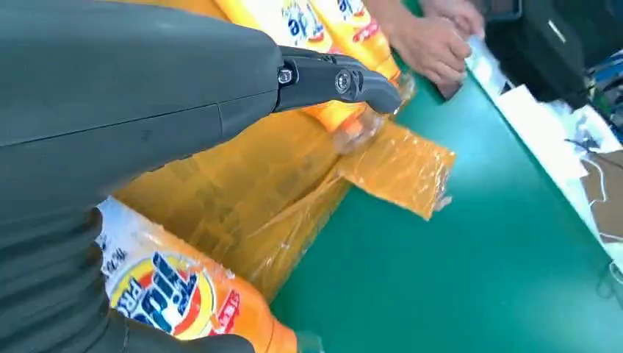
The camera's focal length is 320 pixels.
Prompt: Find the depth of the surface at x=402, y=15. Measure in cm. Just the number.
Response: 55.1

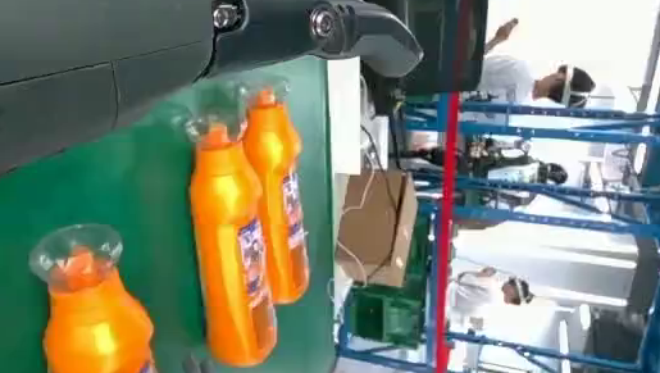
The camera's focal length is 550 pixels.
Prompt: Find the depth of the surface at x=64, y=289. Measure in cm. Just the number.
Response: 37.5

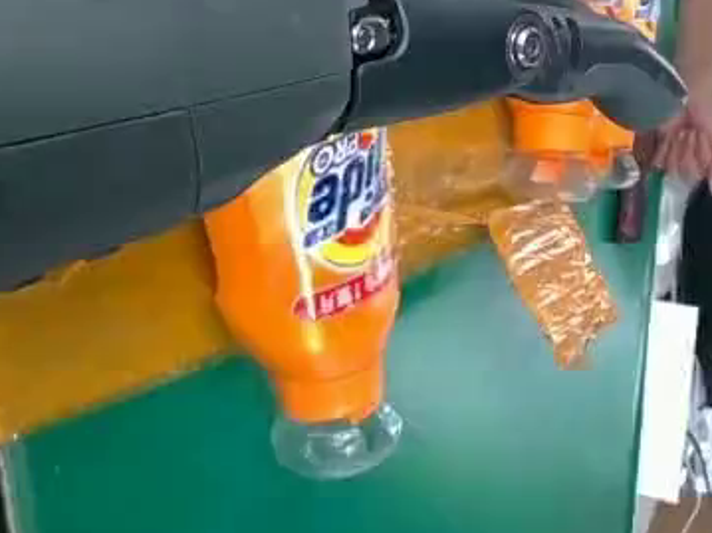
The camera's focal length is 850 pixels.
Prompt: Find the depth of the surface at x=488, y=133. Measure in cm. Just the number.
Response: 59.9

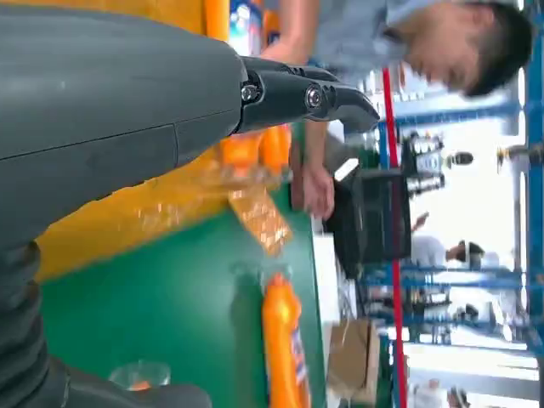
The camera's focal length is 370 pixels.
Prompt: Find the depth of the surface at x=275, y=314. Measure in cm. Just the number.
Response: 65.2

